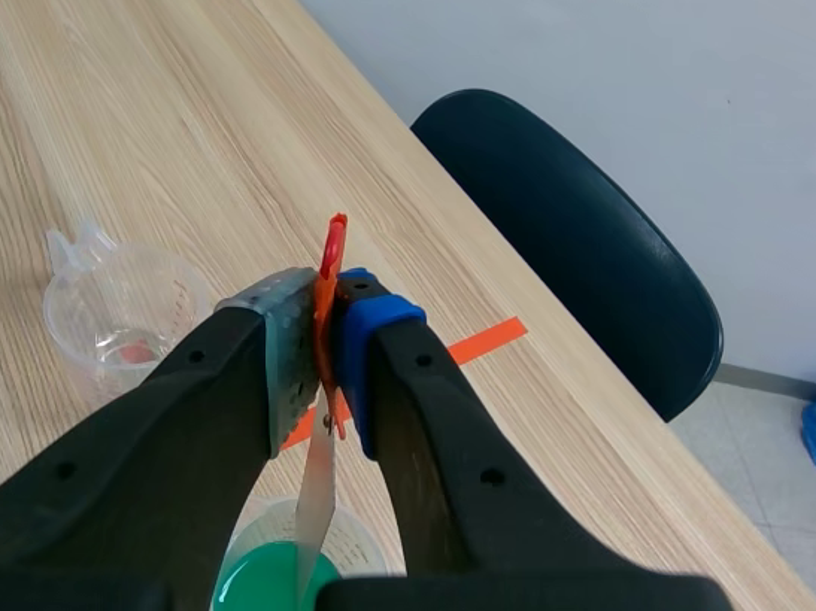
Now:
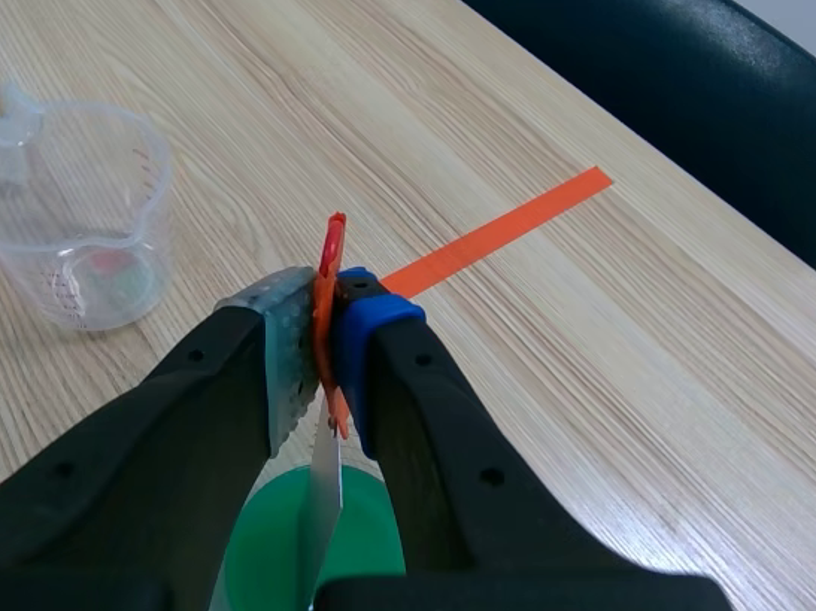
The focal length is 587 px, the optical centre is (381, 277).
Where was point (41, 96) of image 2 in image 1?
[85, 199]
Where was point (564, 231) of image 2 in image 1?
[484, 369]
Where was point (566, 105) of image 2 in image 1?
[501, 259]
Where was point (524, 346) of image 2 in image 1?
hidden
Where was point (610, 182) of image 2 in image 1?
[525, 331]
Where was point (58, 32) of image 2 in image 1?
[103, 140]
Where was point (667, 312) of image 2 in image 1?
[551, 443]
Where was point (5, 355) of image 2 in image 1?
[47, 425]
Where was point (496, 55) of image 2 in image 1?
[452, 208]
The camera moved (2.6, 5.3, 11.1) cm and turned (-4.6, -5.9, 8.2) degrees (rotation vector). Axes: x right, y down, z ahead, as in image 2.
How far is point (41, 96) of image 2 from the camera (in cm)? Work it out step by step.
Match in image 1: (85, 199)
Lens distortion: small
With the camera's turn undone = (85, 199) rotated by (4.6, 5.9, -8.2) degrees = (144, 193)
Parallax in x = 144 - 41 = 103 px
Pixels from centre = 144 - 381 = -237 px
Depth = (focal length * move right - pixels from centre * move ahead) / parallax = (587 * 2.6 - (-237) * 11.1) / 103 = (1526.2 - (-2630.7)) / 103 = 4156.9 / 103 = 40.4 cm
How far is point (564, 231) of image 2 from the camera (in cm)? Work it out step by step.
Match in image 1: (484, 369)
Lens distortion: small
With the camera's turn undone = (484, 369) rotated by (4.6, 5.9, -8.2) degrees = (555, 303)
Parallax in y = 303 - 231 = 72 px
Pixels from centre = 303 - 277 = 26 px
Depth = (focal length * move down - pixels from centre * move ahead) / parallax = (587 * 5.3 - 26 * 11.1) / 72 = (3111.1 - 288.6) / 72 = 2822.5 / 72 = 39.2 cm
